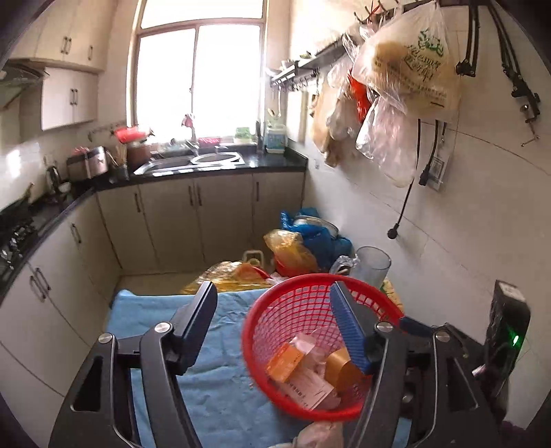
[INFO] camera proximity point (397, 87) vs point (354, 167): point (397, 87)
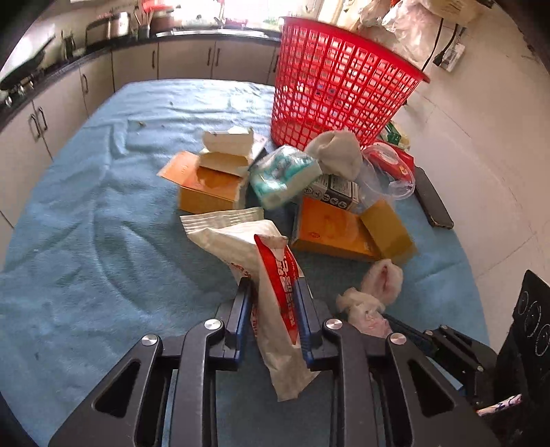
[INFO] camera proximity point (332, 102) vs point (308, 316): point (308, 316)
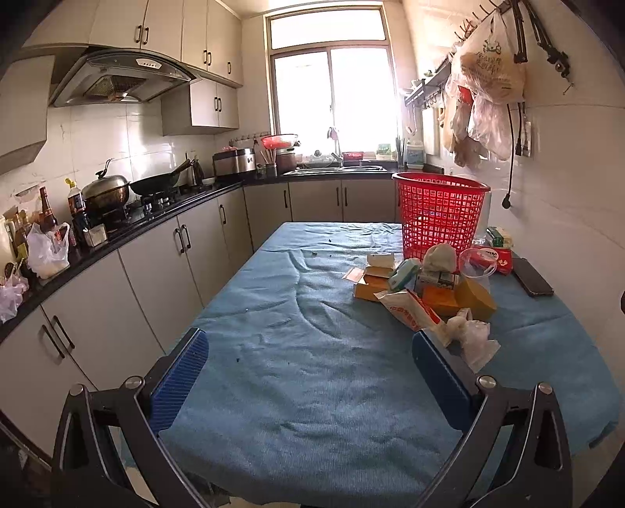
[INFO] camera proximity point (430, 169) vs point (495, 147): point (495, 147)
